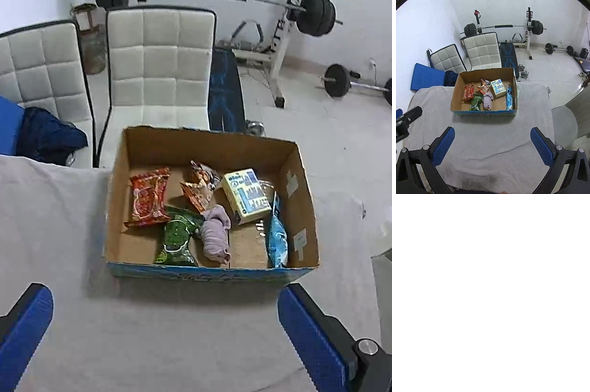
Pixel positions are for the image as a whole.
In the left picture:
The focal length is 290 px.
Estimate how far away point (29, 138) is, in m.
0.959
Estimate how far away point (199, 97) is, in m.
1.107
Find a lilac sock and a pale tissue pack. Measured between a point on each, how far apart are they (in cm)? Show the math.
Lilac sock: pixel (215, 235), depth ≈ 50.7 cm
Pale tissue pack: pixel (246, 196), depth ≈ 53.3 cm
Offset in the image plane ≈ 9.5 cm
Depth offset = 53.3 - 50.7 = 2.6 cm
Straight-line distance = √(offset in the image plane² + depth offset²) = √(9.5² + 2.6²) = 9.8 cm
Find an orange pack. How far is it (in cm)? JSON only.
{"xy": [199, 183], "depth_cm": 56.9}
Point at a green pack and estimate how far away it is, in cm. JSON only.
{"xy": [177, 238], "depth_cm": 49.9}
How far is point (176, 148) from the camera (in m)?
0.592
